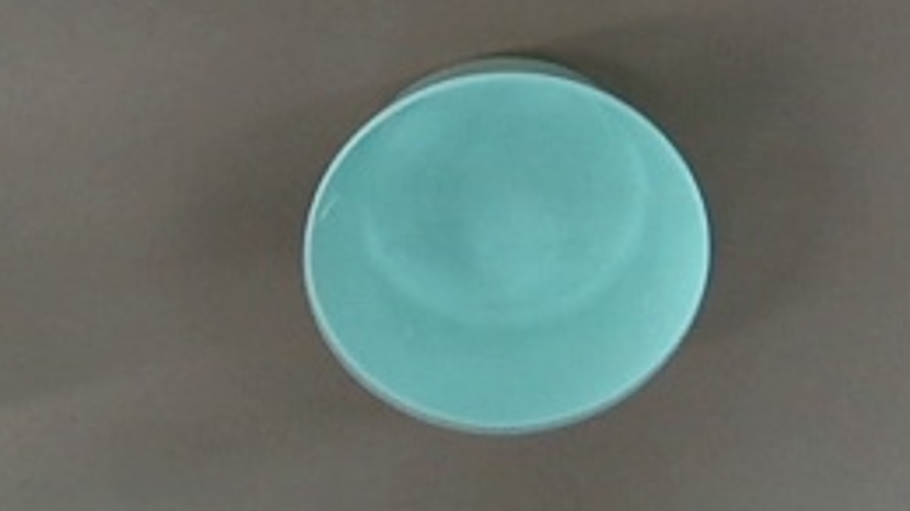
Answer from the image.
Query: How far does the camera sit from the bowl at pixel x=512, y=232 in millimetres? Just the number.
Result: 450
Query: would the bowl at pixel x=512, y=232 be more than 54 mm across
Result: yes
